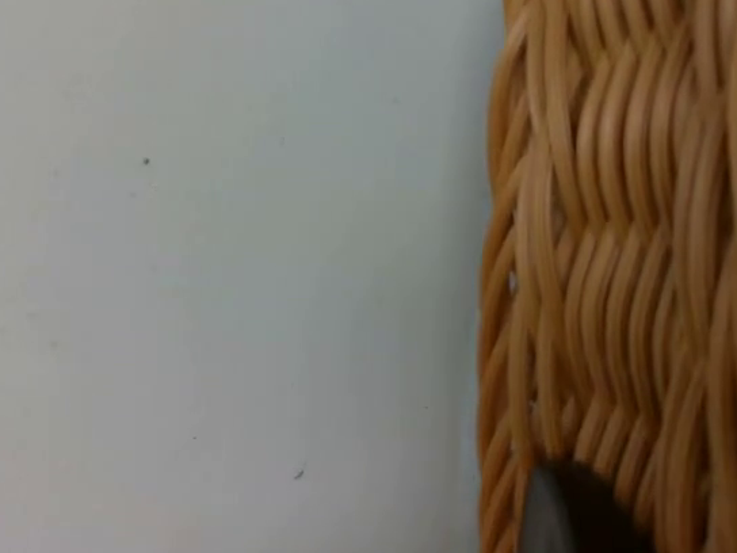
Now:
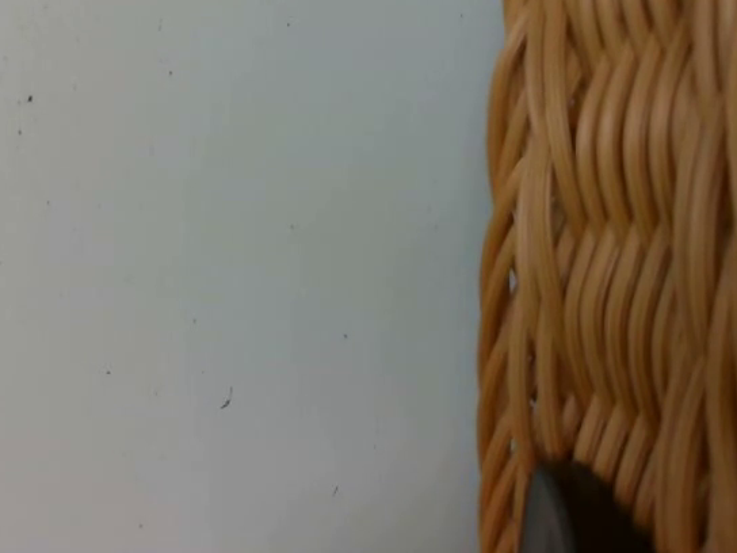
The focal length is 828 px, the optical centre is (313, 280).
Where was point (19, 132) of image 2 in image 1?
[136, 192]
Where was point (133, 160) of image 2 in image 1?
[239, 227]
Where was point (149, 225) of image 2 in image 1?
[245, 293]
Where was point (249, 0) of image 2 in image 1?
[365, 74]
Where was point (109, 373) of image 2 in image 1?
[189, 441]
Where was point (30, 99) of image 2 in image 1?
[150, 160]
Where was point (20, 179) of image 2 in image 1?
[132, 240]
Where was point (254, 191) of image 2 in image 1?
[346, 265]
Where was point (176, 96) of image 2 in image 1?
[286, 166]
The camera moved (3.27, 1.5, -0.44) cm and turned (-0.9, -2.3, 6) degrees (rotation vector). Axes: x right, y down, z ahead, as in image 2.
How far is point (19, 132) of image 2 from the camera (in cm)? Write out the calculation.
Same point in image 1: (136, 192)
Lens distortion: small
With the camera's turn undone = (136, 192) rotated by (0.9, 2.3, -6) degrees = (161, 197)
Shift in x = 161 - 19 = 142 px
Pixels from centre = 161 - 313 = -152 px
Depth = (focal length × move right - pixels from centre × move ahead) / shift = (828 × 3.27 - (-152) × (-0.44)) / 142 = (2707.56 - 66.88) / 142 = 2640.68 / 142 = 18.6 cm
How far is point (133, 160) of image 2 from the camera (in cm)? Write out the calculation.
Same point in image 1: (239, 227)
Lens distortion: small
With the camera's turn undone = (239, 227) rotated by (0.9, 2.3, -6) degrees = (266, 220)
Shift in x = 266 - 133 = 133 px
Pixels from centre = 266 - 313 = -47 px
Depth = (focal length × move right - pixels from centre × move ahead) / shift = (828 × 3.27 - (-47) × (-0.44)) / 133 = (2707.56 - 20.68) / 133 = 2686.88 / 133 = 20.2 cm
